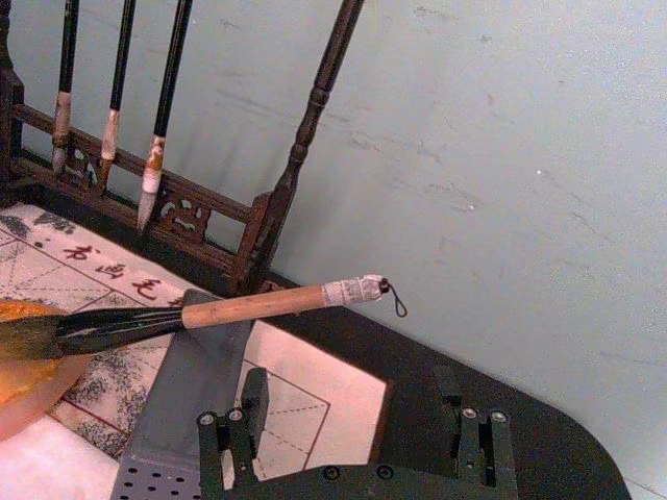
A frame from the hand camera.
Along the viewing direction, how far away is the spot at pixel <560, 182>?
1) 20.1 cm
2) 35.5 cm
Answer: 2
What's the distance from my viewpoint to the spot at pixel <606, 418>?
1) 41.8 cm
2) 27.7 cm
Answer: 1
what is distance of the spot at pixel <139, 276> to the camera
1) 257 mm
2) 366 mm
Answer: 2
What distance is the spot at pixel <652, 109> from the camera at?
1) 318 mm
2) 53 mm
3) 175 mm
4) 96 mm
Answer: 1
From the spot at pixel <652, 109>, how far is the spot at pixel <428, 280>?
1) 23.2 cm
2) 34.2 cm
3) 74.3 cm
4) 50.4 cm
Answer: 1
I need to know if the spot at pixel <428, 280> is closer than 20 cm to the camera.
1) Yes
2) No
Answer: 2
